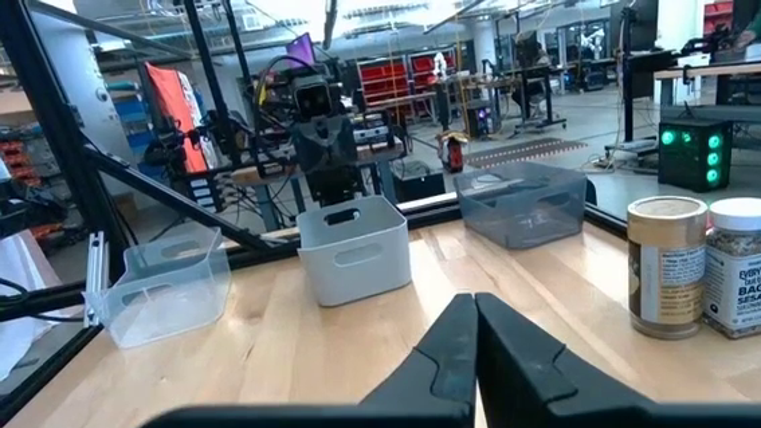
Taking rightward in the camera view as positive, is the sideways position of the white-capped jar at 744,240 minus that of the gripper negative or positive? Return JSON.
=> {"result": "positive"}
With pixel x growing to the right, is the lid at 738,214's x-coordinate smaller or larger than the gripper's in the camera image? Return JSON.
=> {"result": "larger"}
